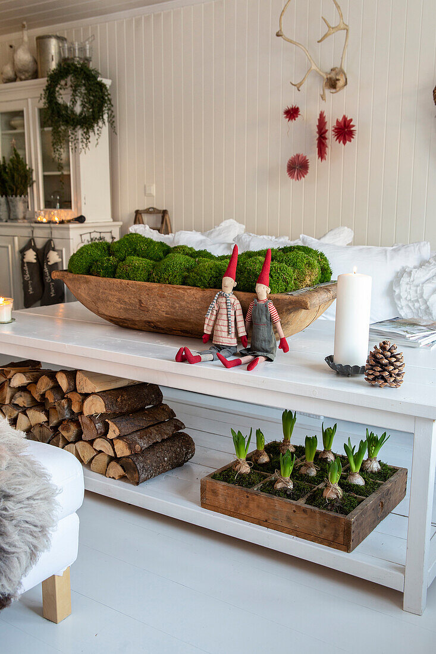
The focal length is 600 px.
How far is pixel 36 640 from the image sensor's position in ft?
4.72

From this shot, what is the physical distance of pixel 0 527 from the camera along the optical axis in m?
1.17

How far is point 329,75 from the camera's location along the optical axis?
353cm

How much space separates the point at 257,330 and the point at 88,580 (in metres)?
0.84

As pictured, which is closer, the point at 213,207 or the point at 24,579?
the point at 24,579

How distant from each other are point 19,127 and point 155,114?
1.12m

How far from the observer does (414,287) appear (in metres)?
2.68

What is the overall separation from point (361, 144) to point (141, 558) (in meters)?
2.70

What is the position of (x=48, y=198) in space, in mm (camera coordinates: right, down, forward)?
(-1299, -987, 4609)

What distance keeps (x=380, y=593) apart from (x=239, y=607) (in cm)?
38

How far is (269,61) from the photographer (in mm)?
3807

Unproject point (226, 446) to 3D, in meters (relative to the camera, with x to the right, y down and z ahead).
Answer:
(0.04, 0.47, 2.36)

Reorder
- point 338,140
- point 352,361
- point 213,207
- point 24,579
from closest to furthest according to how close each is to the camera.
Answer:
point 24,579 < point 352,361 < point 338,140 < point 213,207

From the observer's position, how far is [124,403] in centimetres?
212

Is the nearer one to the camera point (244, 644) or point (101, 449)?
point (244, 644)

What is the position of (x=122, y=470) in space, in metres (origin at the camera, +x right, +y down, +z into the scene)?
(-0.33, 0.49, 2.06)

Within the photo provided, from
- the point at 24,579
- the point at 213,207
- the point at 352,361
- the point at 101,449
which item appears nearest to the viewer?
the point at 24,579

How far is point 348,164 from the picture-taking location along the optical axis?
3.59 m

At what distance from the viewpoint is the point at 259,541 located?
174 cm

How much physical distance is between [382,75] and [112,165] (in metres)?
2.19

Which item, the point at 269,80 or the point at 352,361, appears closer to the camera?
the point at 352,361

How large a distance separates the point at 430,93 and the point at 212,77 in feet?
4.94

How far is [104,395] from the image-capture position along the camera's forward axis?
2080 mm
